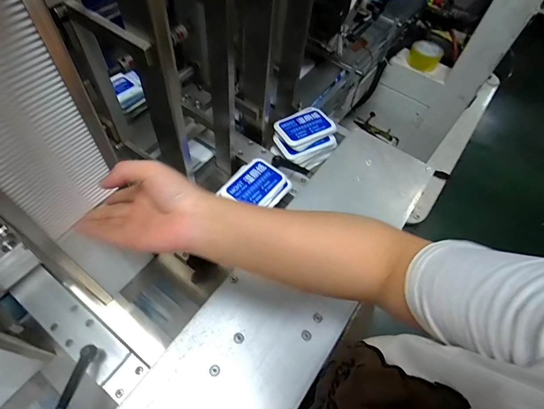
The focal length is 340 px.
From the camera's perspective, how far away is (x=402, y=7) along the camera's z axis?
1.128 m

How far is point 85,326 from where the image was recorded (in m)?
0.459

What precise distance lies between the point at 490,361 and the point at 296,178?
0.437 m

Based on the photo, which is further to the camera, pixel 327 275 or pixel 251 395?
pixel 251 395

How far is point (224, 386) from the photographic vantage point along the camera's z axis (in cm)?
43.9

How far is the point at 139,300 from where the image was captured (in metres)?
0.527

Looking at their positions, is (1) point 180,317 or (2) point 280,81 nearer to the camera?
(1) point 180,317

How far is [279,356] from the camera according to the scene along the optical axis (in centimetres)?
46.2

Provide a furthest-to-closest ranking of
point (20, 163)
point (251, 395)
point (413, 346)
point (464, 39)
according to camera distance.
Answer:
point (464, 39), point (251, 395), point (20, 163), point (413, 346)

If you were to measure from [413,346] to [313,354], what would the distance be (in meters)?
0.239

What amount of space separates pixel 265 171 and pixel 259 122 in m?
0.111

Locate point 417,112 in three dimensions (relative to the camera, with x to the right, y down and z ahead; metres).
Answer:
(0.494, -0.314, 1.142)

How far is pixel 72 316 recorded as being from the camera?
0.466 meters

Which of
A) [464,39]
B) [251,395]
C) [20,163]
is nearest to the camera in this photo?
[20,163]

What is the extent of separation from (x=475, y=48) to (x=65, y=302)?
1118 millimetres

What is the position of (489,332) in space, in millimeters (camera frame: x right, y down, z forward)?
(144, 85, 228)

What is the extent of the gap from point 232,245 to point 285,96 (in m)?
0.522

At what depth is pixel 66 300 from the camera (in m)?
0.471

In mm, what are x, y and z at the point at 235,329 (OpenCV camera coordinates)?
(-52, 174, 472)

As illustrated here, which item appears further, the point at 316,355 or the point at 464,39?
the point at 464,39

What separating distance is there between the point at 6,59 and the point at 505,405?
0.386m

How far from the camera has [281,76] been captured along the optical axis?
0.694m

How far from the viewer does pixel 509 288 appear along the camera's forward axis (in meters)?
0.229
